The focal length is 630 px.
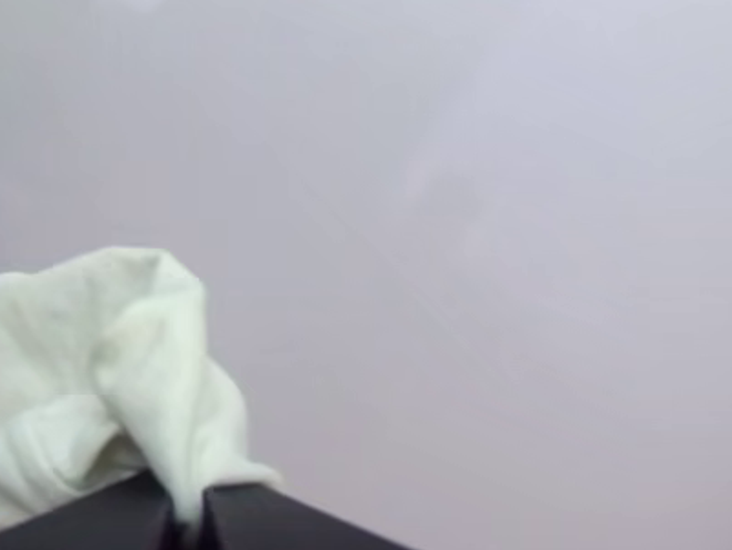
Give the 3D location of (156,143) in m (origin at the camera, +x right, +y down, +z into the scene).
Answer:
(-0.139, -0.091, 0.405)

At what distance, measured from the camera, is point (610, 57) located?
495 millimetres

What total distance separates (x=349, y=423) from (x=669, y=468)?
1.532 ft

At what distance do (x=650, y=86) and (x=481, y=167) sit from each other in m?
0.20

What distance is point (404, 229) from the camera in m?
0.49

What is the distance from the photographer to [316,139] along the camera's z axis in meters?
0.44

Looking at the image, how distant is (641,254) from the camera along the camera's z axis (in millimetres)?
574

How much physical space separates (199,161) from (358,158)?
0.12 metres

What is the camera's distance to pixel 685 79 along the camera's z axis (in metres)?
0.53

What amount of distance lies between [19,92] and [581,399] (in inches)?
22.54

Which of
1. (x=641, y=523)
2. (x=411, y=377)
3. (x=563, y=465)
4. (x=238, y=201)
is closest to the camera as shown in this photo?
(x=238, y=201)

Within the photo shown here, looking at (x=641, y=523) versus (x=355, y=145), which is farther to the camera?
(x=641, y=523)

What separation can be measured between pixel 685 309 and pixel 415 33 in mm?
414

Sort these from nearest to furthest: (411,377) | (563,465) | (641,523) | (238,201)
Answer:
(238,201)
(411,377)
(563,465)
(641,523)

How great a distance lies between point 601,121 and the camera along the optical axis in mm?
512

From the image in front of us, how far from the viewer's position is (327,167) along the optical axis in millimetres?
450

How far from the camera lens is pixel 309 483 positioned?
1.789 feet

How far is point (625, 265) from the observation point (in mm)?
572

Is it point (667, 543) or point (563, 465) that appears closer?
point (563, 465)

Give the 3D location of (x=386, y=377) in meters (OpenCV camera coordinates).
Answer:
(0.018, 0.085, 0.528)

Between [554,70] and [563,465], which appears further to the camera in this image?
[563,465]

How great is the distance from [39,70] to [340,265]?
260 mm

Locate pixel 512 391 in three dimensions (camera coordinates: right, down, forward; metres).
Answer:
(0.142, 0.106, 0.579)
